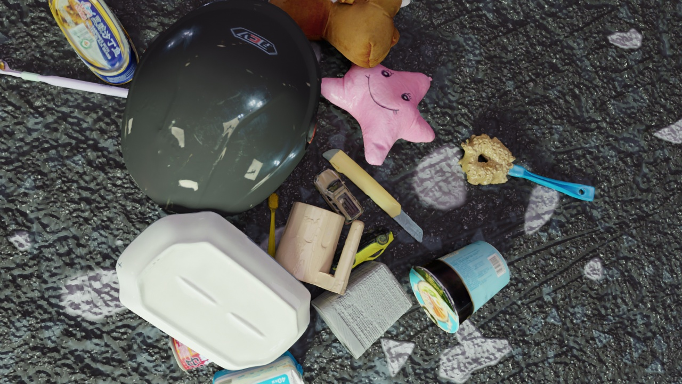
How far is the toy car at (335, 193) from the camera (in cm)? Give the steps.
Opposite edges: (321, 171), (354, 219)
Physical size across the line of sight ≈ 8.9 cm
Size in pixels = √((354 - 321)² + (219 - 171)²) = 58 px
Focal length ≈ 490 px
Depth = focal length × physical size / size in pixels = 490 × 8.9 / 58 = 75.2 cm
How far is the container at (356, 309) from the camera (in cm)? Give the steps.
Opposite edges: (333, 332), (398, 282)
Physical size across the line of sight ≈ 12.2 cm
Size in pixels = √((398 - 333)² + (332 - 282)²) = 82 px
Depth = focal length × physical size / size in pixels = 490 × 12.2 / 82 = 72.9 cm
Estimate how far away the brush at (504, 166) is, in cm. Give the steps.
Opposite edges: (461, 168), (593, 187)
Physical size across the line of sight ≈ 21.8 cm
Size in pixels = √((593 - 461)² + (187 - 168)²) = 133 px
Depth = focal length × physical size / size in pixels = 490 × 21.8 / 133 = 80.3 cm
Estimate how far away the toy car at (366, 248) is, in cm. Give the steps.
Opposite edges: (333, 273), (379, 229)
Physical size across the line of sight ≈ 9.6 cm
Size in pixels = √((379 - 333)² + (273 - 229)²) = 64 px
Depth = focal length × physical size / size in pixels = 490 × 9.6 / 64 = 73.5 cm
